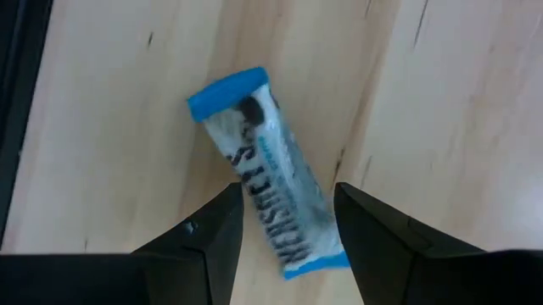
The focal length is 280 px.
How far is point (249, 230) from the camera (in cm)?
12.1
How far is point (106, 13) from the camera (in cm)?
11.5
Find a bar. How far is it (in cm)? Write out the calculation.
Location: (267, 173)
Endpoints: (221, 78), (313, 270)
Size in the image = √((313 - 221)² + (270 - 78)²) = 213 px
Actual size ≈ 8.6 cm
Distance from the camera = focal length · actual size / size in the image = 280 · 8.6 / 213 = 11.3 cm
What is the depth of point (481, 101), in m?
0.119
